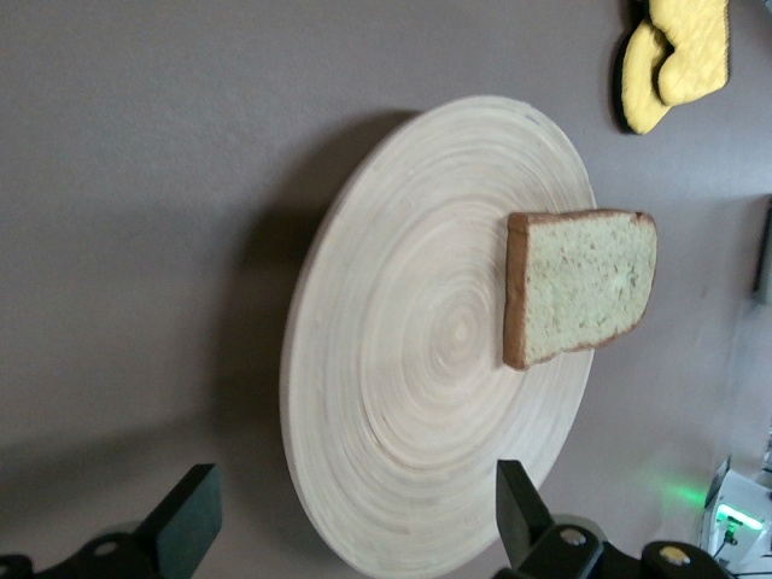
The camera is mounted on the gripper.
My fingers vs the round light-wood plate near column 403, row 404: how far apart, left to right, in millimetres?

19 mm to the right

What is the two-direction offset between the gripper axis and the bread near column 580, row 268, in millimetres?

153 mm to the right and 66 mm up

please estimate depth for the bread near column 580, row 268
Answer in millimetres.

350 mm

